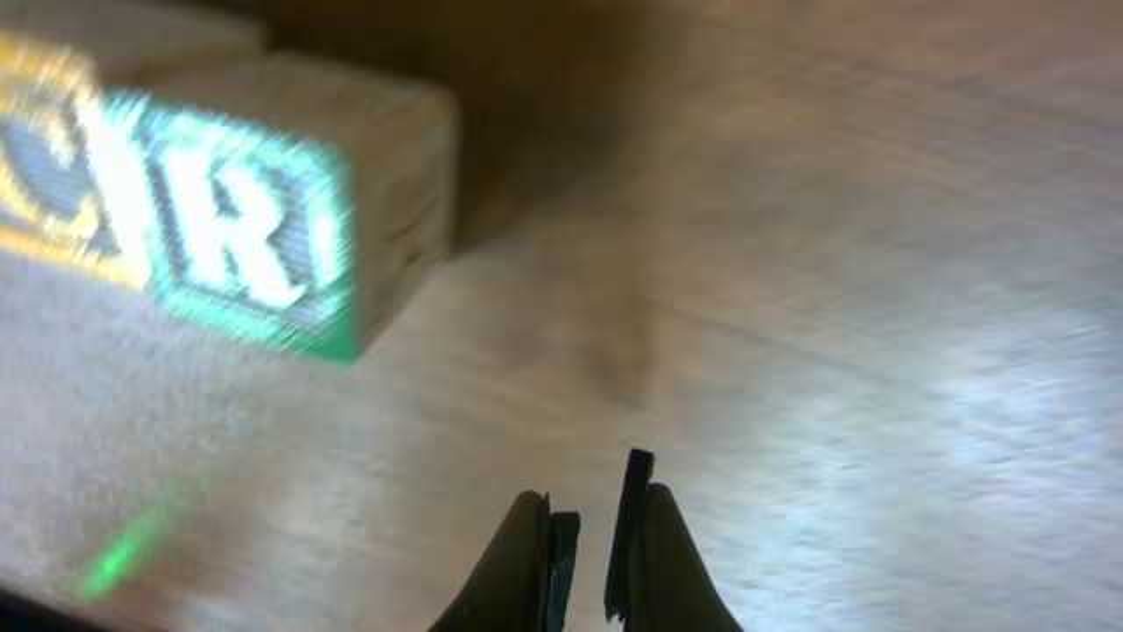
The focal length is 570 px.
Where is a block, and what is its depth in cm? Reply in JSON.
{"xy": [293, 146], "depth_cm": 6.0}
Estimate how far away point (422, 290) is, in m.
0.10
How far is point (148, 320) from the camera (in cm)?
12.7
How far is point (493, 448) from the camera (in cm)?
12.2
